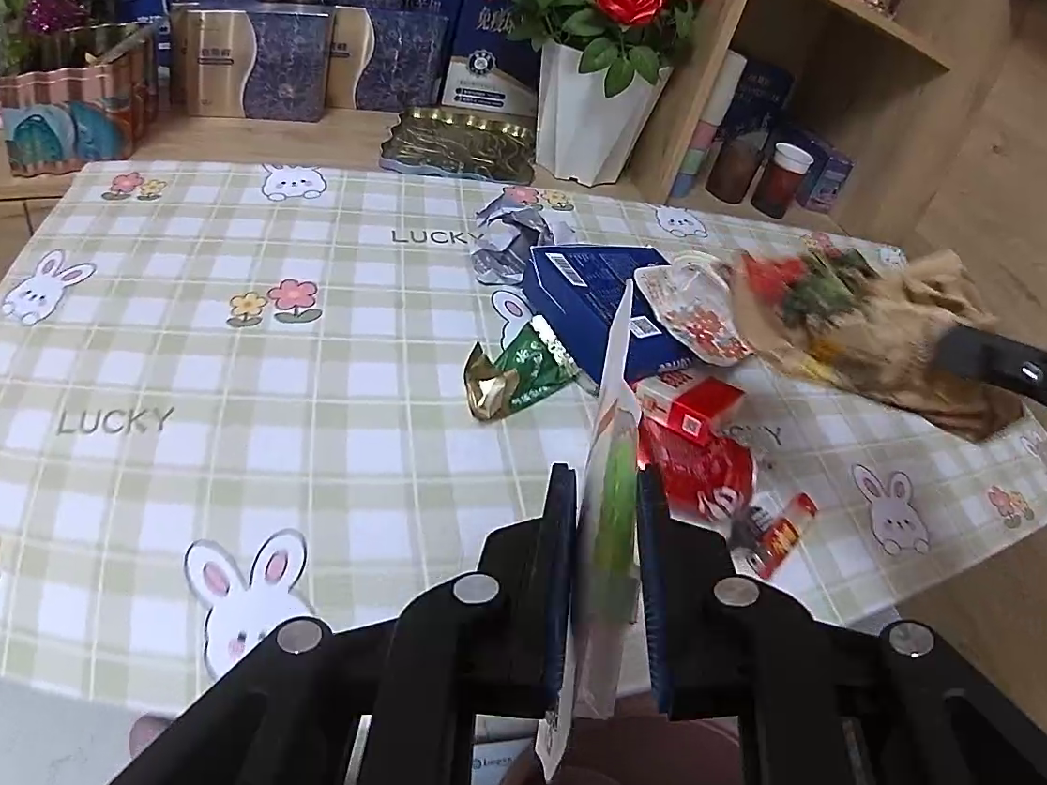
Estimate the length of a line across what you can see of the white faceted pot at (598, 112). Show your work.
Actual size ~ 14.1 cm
Edge pixels: (538, 108), (642, 129)
Size in pixels = sqrt((642 - 538)**2 + (129 - 108)**2) = 106 px
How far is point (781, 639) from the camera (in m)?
0.07
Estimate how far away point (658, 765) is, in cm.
47.8
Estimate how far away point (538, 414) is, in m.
0.41
